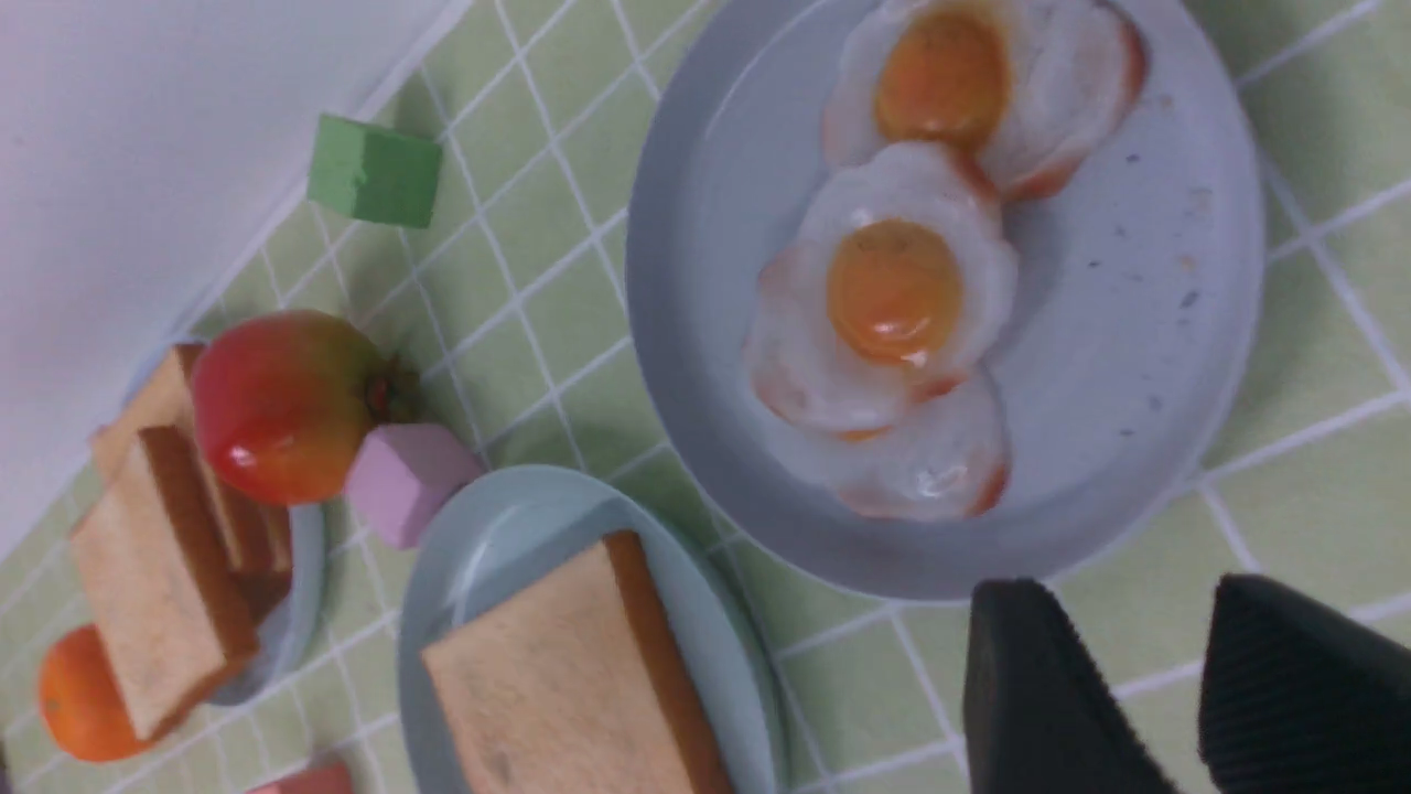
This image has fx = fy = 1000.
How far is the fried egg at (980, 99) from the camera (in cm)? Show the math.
Actual size ≈ 8.5 cm
Edge pixels: (829, 99), (1134, 99)
Apparent size = 1134 - 829 = 305 px
Distance = focal length × actual size / apparent size = 1000 × 8.5 / 305 = 27.9 cm
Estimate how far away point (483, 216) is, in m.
0.399
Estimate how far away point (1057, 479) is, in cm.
26.3
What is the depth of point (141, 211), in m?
0.452
